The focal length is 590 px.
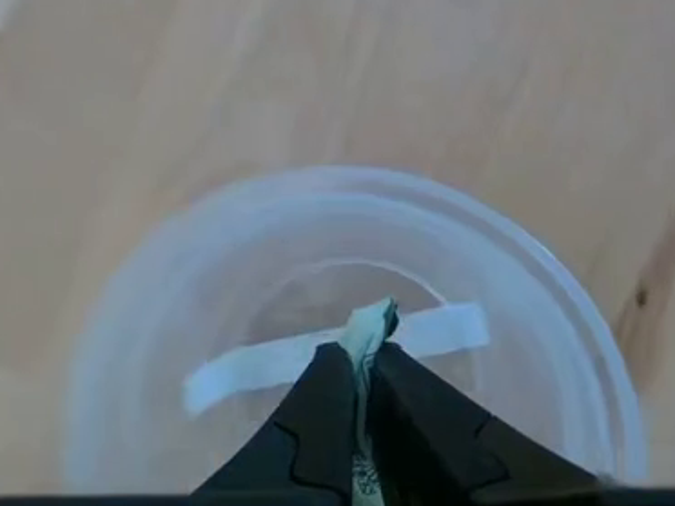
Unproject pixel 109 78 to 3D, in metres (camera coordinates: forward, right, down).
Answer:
(0.161, -0.064, -0.049)

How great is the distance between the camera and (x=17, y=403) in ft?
0.558

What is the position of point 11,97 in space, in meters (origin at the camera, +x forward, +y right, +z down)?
(0.164, -0.095, -0.045)

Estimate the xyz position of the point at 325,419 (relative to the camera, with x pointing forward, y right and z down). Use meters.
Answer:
(0.075, -0.002, 0.021)

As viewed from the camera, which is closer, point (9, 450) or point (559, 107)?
point (559, 107)

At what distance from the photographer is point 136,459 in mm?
167

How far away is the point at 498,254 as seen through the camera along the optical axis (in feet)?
0.506

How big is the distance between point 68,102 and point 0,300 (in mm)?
62

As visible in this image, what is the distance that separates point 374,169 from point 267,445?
0.328 feet

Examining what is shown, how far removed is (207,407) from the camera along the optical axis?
0.538ft

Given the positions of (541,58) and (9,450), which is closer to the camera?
(541,58)

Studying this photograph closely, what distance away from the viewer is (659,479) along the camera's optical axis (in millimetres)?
154

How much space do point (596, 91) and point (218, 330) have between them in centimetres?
11.6

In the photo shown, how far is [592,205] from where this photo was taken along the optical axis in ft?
0.496

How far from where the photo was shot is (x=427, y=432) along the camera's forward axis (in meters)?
0.072

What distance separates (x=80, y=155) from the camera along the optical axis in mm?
163

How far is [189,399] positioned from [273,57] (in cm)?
9.8

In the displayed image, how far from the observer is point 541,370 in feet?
0.509

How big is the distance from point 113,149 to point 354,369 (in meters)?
0.105

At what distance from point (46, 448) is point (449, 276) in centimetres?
12.9
